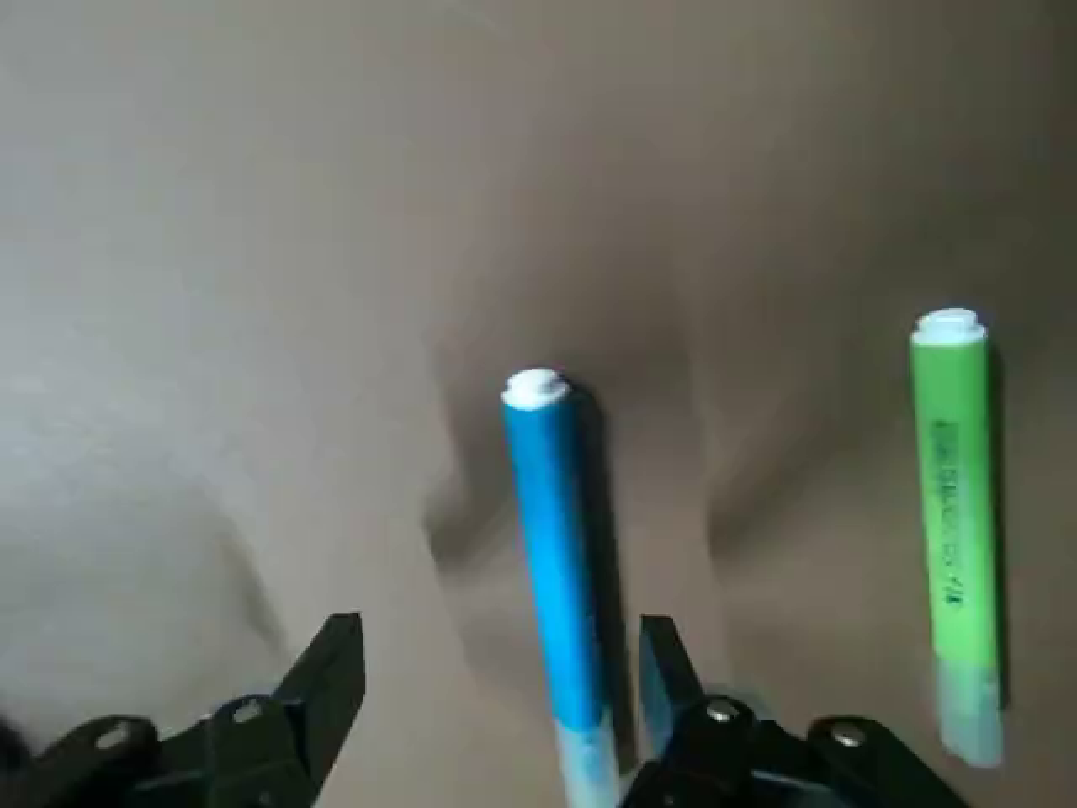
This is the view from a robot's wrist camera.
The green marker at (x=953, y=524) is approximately 0.019 m in width.
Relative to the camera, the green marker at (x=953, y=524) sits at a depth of 0.164 m.
